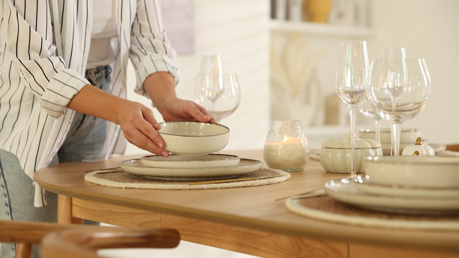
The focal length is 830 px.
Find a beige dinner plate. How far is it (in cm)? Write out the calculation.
Position in the image: (191, 171)
Edges: (123, 169), (260, 168)
Span in pixels = √((260 − 123)² + (169 − 168)²) = 137 px
True span ≈ 25.4 cm
Distance from the camera = focal length × true span ÷ span in pixels = 830 × 25.4 ÷ 137 = 153.9 cm
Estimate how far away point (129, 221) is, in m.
1.491
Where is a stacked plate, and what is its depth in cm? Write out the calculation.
Position in the image: (190, 166)
Edges: (120, 166), (262, 165)
Span in pixels = √((262 − 120)² + (166 − 165)²) = 142 px
True span ≈ 26.0 cm
Distance from the camera = focal length × true span ÷ span in pixels = 830 × 26.0 ÷ 142 = 152.0 cm
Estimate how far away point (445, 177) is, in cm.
119.4
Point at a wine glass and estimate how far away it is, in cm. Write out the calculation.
Position in the image: (352, 83)
Edges: (351, 177), (352, 42)
Span in pixels = √((352 − 351)² + (177 − 42)²) = 135 px
True span ≈ 25.9 cm
Distance from the camera = focal length × true span ÷ span in pixels = 830 × 25.9 ÷ 135 = 159.2 cm
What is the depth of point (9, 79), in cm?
203.8
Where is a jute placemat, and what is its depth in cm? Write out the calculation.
Position in the image: (183, 184)
Edges: (86, 181), (289, 177)
Span in pixels = √((289 − 86)² + (181 − 177)²) = 203 px
True span ≈ 37.4 cm
Distance from the camera = focal length × true span ÷ span in pixels = 830 × 37.4 ÷ 203 = 152.9 cm
